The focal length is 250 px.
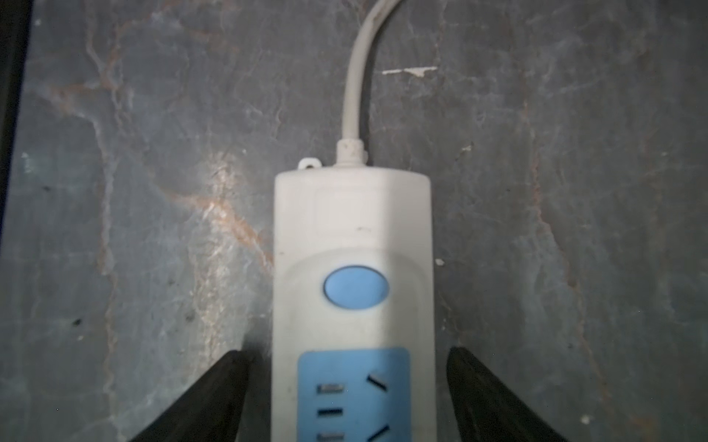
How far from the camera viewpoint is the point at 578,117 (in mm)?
118

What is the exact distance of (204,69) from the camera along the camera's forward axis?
0.105m

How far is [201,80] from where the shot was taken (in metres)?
0.104

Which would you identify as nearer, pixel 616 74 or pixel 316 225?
pixel 316 225

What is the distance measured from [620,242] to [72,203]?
23.8cm

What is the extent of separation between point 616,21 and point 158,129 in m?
0.221

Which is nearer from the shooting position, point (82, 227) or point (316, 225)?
point (316, 225)

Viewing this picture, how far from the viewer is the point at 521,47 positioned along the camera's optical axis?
11.8cm

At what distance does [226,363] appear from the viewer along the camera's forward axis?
0.271 ft

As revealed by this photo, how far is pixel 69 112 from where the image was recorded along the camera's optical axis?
0.325 feet

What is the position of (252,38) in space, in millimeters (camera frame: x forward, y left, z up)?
(107, 41, 74)

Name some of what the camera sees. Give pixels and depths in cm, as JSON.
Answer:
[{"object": "small strip", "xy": [352, 229], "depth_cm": 7.6}]

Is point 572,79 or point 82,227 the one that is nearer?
point 82,227

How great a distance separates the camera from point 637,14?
0.125m

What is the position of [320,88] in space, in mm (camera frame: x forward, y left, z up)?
(108, 11, 53)

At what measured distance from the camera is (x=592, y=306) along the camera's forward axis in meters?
0.113

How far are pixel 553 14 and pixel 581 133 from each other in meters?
0.057

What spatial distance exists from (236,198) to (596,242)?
164 millimetres
